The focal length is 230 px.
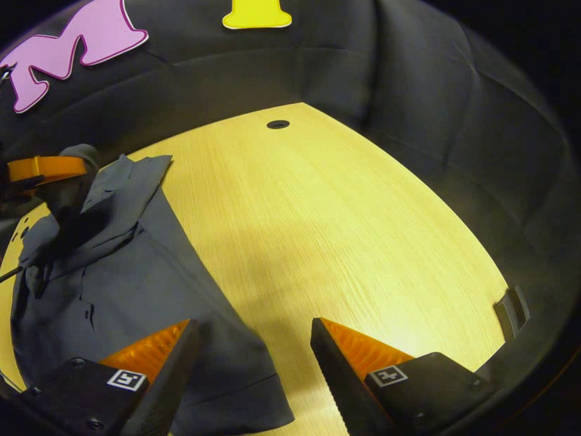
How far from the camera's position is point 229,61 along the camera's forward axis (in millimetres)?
377

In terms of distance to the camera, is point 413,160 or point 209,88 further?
point 413,160

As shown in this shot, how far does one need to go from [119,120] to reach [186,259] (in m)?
0.448

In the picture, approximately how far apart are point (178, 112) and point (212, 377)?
1.963 feet

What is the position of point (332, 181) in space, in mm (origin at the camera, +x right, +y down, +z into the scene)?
(67, -64, 340)

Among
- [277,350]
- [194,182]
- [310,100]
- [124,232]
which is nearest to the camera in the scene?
[277,350]

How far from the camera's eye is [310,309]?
207mm

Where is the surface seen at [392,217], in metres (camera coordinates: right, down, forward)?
(0.140, -0.002, 0.284)

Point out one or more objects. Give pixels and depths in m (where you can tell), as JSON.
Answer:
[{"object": "dark grey button-up shirt", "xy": [128, 279], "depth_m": 0.224}, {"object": "small dark bracket", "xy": [510, 311]}, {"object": "yellow wooden table", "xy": [344, 237], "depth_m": 0.267}]

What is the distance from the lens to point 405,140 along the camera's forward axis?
493 mm

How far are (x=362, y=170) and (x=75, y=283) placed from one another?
0.514 m

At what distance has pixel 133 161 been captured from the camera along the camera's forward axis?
0.443 meters

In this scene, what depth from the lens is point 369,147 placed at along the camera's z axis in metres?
0.408

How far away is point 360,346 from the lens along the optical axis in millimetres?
100

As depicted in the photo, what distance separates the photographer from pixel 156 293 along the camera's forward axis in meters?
0.212

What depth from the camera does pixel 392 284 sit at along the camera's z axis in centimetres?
21.9

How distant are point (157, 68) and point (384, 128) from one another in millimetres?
579

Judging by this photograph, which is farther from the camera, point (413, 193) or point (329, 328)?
point (413, 193)
